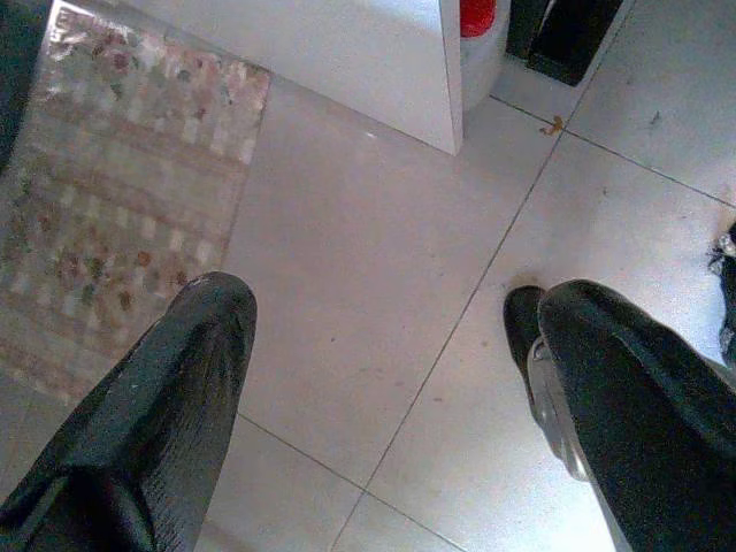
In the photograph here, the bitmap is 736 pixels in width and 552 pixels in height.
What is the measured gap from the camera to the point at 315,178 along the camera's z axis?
657 mm

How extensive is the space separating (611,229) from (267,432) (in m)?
0.562

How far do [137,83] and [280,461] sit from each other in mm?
611

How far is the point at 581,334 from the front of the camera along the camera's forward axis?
0.087 meters

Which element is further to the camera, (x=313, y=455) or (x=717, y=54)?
(x=313, y=455)

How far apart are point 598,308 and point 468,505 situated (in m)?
0.662

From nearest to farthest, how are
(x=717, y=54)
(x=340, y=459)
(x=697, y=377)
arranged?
(x=697, y=377), (x=717, y=54), (x=340, y=459)

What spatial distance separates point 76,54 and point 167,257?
1.116ft

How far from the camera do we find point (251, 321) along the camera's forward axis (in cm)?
9.9

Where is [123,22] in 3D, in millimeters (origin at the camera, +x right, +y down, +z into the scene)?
(-366, -376, 697)

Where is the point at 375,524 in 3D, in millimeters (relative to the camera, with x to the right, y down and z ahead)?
(9, 369, 690)

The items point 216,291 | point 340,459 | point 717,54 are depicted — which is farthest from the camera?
point 340,459

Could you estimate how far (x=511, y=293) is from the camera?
61.0 centimetres

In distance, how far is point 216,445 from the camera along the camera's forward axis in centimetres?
8.1

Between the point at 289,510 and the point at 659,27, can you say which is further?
the point at 289,510

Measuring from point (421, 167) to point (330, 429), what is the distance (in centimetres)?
39.7

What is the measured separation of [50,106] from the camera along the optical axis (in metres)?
0.742

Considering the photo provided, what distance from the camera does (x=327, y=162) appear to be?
2.131 ft

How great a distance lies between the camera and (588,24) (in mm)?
538

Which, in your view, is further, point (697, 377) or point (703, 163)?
point (703, 163)

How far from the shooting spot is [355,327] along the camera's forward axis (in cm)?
66.5

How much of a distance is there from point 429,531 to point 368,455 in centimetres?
13.9

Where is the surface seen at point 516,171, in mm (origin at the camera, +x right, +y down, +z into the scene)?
(189, -132, 600)
